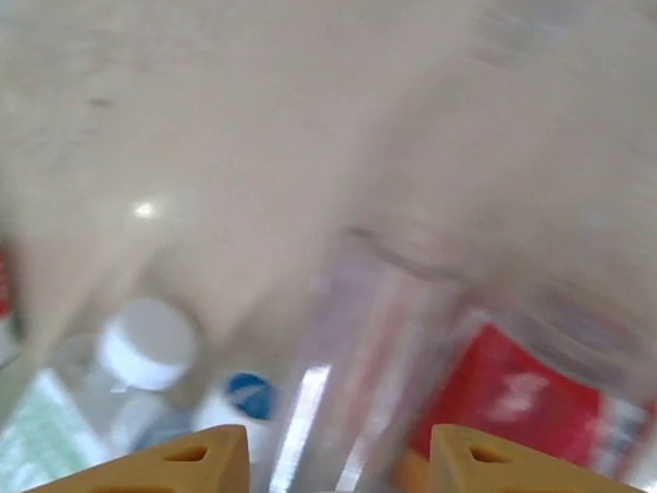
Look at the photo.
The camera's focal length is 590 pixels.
- How far does the surface at column 633, row 445 lie from the point of view of this shot?
- roughly 15.0 centimeters
- Could you figure out which of the surface at column 197, row 221 and the surface at column 543, row 59 is farther away?
- the surface at column 197, row 221
- Find the depth of the surface at column 71, row 334.
- roughly 33.6 centimeters
